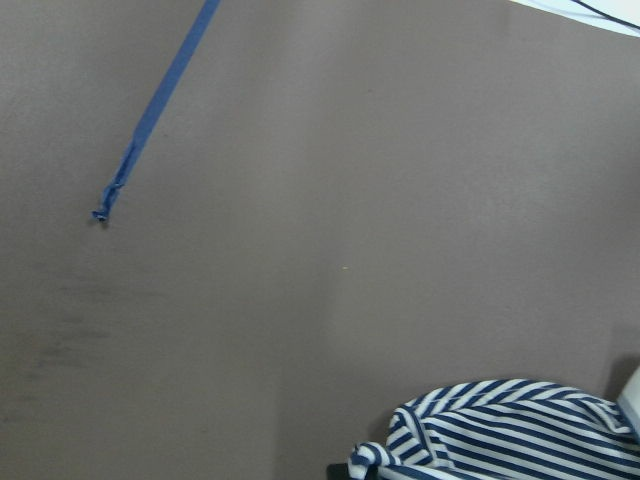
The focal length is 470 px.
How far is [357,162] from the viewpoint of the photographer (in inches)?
11.13

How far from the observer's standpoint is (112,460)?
215 millimetres

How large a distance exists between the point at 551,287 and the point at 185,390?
8.11 inches

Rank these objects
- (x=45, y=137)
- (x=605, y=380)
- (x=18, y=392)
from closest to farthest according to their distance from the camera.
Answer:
(x=18, y=392), (x=605, y=380), (x=45, y=137)

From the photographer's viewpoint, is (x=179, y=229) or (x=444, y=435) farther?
(x=179, y=229)

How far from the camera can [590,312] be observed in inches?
10.28

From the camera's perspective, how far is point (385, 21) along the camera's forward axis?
0.325 metres

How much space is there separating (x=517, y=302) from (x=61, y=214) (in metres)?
0.256

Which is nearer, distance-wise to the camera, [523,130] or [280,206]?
[280,206]

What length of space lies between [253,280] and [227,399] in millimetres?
62

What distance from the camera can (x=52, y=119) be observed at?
0.275 m

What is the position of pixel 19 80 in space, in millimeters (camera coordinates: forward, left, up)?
(283, 184, 99)

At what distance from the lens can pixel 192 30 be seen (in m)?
0.308

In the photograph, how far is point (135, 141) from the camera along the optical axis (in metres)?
0.275

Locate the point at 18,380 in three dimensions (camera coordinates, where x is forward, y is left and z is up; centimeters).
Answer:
(22.3, 14.6, -6.6)

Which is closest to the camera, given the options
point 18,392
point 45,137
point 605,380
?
point 18,392

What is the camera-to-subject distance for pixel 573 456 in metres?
0.230

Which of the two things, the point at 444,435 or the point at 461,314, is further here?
the point at 461,314

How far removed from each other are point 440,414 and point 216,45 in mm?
261

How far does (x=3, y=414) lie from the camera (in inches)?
8.56

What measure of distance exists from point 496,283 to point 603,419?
0.084 meters

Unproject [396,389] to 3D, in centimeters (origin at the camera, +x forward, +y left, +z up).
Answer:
(23.8, -3.9, -7.5)

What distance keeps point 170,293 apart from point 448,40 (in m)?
0.250
